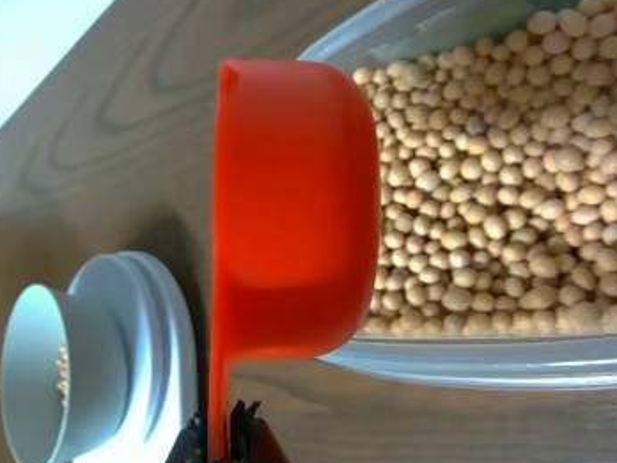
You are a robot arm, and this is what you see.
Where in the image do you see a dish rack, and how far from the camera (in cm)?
Can't see any dish rack
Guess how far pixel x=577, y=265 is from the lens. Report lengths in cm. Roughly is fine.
18
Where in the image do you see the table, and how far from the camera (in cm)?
x=144, y=125, 44 cm
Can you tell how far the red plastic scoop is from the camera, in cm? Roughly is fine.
10
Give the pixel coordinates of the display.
Not in frame
